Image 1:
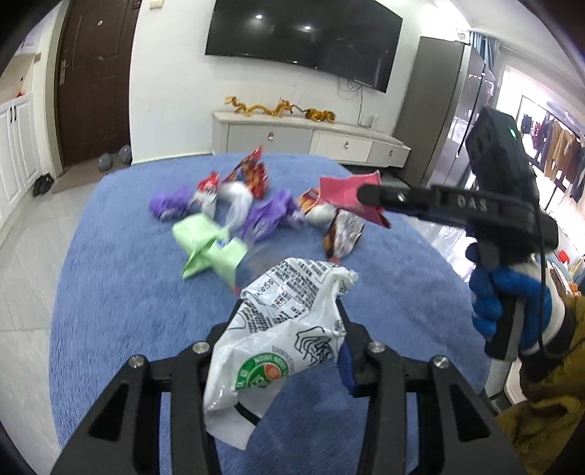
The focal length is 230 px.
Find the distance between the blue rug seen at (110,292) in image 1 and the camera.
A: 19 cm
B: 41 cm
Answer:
A: 19 cm
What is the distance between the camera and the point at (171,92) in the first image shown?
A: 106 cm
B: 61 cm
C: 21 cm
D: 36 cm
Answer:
A: 106 cm
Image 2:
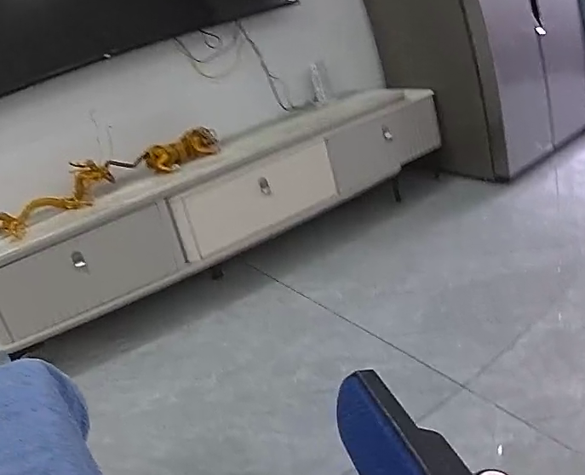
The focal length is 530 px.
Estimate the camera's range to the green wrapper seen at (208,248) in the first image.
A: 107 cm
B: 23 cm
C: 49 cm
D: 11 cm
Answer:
B: 23 cm
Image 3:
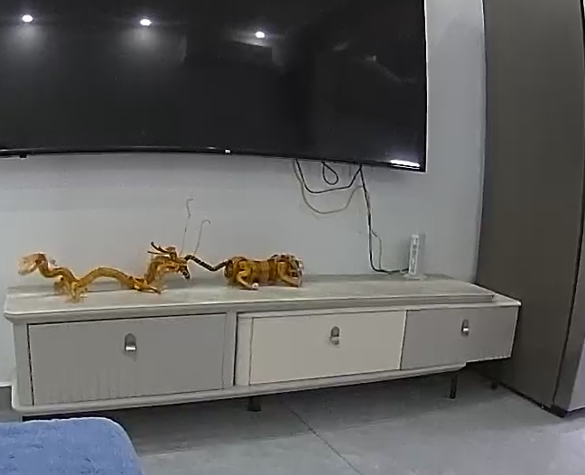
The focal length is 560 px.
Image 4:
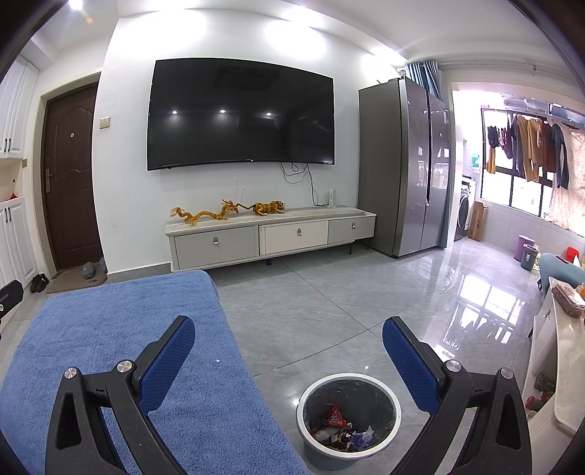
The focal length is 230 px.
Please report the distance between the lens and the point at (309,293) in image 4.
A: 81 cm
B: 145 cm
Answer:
B: 145 cm
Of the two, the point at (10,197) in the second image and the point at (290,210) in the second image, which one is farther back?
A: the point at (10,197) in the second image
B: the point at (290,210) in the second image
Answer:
B: the point at (290,210) in the second image
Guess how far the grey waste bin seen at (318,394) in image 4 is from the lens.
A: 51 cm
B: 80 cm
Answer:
A: 51 cm
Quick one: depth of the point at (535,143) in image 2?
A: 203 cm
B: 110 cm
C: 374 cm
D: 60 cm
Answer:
A: 203 cm
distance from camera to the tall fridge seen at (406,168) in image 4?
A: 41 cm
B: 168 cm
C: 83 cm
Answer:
B: 168 cm
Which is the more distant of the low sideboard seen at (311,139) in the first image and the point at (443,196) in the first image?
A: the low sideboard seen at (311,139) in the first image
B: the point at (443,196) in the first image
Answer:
A: the low sideboard seen at (311,139) in the first image
